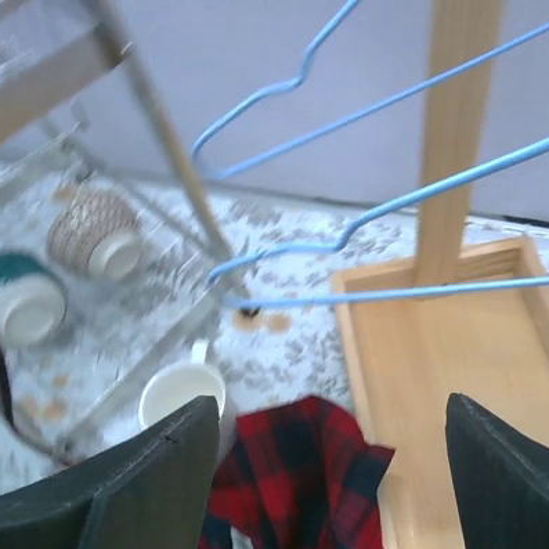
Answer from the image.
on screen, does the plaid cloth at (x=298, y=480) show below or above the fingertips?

Below

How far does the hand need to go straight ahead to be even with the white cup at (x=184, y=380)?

Around 22.0 centimetres

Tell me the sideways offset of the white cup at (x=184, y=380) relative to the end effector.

14.5 centimetres to the left

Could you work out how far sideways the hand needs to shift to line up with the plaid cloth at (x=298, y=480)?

3.6 centimetres to the left

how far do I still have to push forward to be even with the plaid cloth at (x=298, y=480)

Around 14.7 centimetres

